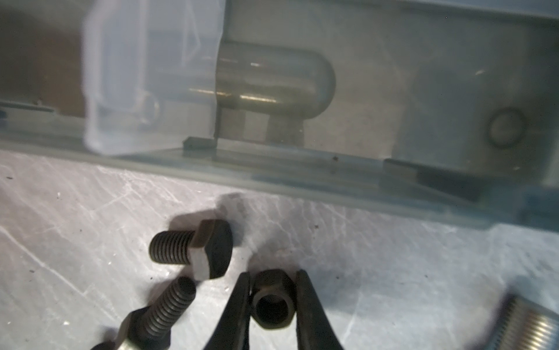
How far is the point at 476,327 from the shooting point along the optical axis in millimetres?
94

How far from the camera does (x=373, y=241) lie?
92mm

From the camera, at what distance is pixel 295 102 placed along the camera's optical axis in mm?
83

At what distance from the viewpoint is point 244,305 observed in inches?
2.85

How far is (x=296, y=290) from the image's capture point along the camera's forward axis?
9.1 cm

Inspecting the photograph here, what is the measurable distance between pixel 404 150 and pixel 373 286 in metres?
0.062

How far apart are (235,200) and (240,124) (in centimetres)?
3.3

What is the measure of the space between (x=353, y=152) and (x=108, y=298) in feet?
0.474

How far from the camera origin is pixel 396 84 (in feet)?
0.261

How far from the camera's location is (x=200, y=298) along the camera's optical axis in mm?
102

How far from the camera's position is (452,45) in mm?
76

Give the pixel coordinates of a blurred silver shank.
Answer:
(532, 327)

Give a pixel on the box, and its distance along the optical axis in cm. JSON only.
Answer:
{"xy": [424, 90], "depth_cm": 7.9}

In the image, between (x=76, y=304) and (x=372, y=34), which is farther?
(x=76, y=304)

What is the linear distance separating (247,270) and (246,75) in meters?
0.085

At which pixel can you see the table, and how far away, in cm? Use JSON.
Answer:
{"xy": [393, 257], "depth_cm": 9.2}

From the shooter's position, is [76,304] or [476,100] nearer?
[476,100]

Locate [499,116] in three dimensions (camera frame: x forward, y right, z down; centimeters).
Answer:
(7.9, 9.1, -2.0)

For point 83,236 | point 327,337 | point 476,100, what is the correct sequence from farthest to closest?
point 83,236 → point 476,100 → point 327,337

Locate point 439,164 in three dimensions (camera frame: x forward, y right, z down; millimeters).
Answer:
(83, 71, -2)
